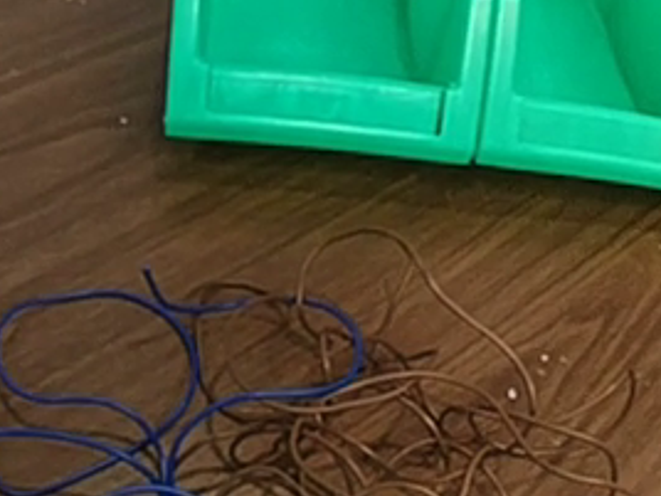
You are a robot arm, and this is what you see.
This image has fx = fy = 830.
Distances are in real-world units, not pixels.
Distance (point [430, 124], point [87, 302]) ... 5.7 inches.
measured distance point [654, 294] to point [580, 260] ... 1.4 inches.
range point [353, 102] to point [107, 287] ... 4.5 inches.
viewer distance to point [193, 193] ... 12.7 inches.
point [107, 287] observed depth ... 11.4 inches.
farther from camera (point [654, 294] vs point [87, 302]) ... Point [654, 294].
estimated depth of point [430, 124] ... 12.5 inches.
